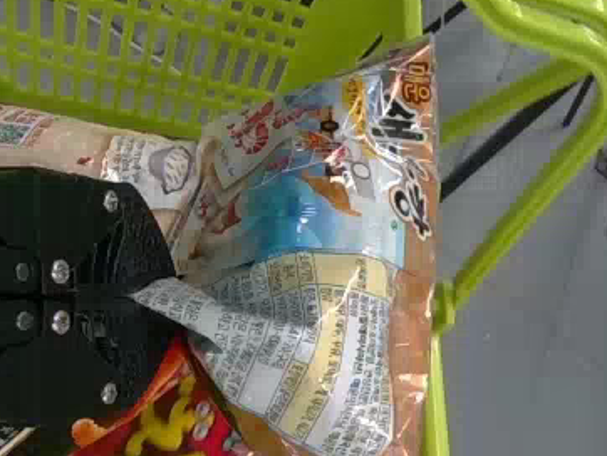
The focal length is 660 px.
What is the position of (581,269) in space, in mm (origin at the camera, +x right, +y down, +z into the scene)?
(730, 106, 1665)

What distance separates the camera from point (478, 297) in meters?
1.483

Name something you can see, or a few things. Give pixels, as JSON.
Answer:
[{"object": "snack bag", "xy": [314, 347]}]

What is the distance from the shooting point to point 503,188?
166.8 cm

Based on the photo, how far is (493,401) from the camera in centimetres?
137.9

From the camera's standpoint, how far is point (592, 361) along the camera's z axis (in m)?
1.541

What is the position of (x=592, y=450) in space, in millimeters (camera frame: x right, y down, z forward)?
(670, 517, 1425)

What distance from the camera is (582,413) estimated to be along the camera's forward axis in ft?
4.792

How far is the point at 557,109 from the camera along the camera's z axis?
1.897 metres

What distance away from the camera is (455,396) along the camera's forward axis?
4.431 feet

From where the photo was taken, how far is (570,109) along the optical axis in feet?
6.242
